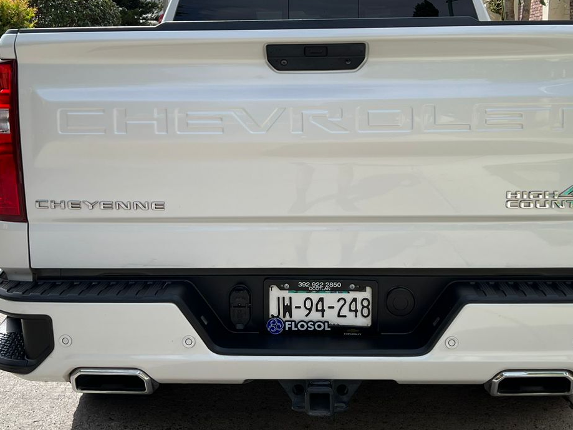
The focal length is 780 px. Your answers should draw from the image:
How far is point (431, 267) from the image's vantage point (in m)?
2.70

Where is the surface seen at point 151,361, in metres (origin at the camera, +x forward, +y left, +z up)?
(2.74, 0.46, -0.50)

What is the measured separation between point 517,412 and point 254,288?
172 cm

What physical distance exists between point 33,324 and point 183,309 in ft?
1.76

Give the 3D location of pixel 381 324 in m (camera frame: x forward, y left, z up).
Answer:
(2.82, -0.34, -0.39)

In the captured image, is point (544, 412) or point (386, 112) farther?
point (544, 412)

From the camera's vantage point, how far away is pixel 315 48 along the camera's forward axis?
261 cm

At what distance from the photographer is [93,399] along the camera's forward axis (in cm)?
396

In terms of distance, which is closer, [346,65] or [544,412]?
[346,65]

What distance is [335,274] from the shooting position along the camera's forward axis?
2.76m

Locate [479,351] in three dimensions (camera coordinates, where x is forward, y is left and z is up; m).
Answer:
(2.67, -0.65, -0.46)

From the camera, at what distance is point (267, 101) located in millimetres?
2600

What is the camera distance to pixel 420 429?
363 centimetres

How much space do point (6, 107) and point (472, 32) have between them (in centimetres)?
161

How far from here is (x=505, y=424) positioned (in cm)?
368

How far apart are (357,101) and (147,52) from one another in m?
0.73

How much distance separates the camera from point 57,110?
105 inches

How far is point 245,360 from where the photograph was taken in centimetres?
272

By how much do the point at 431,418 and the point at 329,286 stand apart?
4.26ft

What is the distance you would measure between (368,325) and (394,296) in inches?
5.6

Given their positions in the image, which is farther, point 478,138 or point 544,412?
point 544,412
